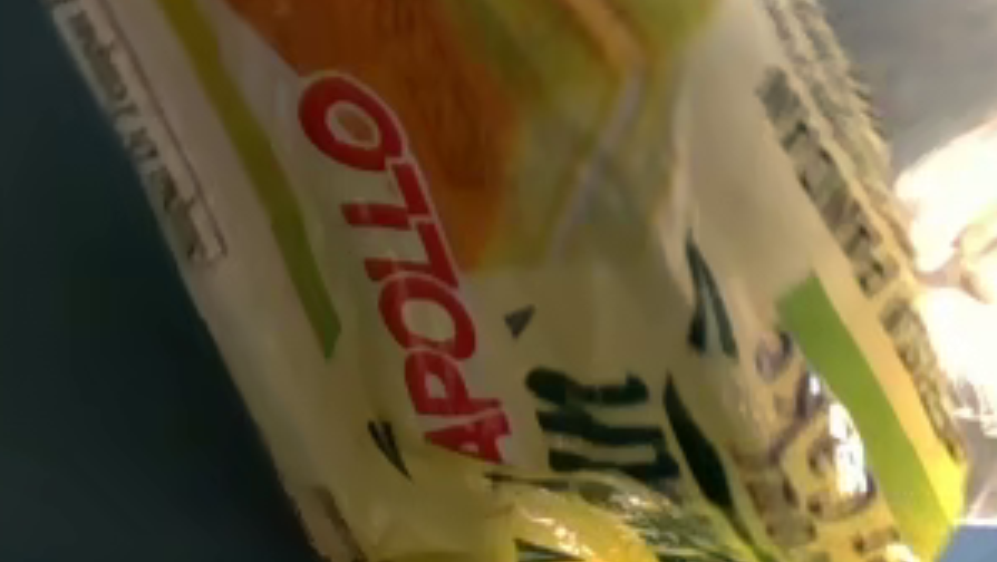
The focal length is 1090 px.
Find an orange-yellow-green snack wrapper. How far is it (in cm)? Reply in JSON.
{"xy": [436, 11], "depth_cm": 7.0}
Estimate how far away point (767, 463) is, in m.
0.072
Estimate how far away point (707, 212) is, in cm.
7.0
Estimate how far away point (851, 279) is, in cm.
7.0
